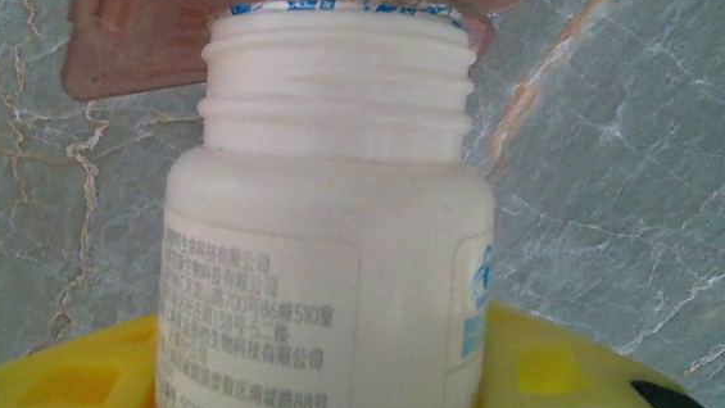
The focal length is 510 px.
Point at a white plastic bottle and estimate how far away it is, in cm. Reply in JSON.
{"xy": [330, 220], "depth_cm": 5.3}
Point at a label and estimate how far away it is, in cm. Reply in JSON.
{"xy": [255, 344], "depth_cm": 5.5}
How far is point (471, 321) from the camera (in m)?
0.06
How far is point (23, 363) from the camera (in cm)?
6.7
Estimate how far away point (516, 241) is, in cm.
13.7
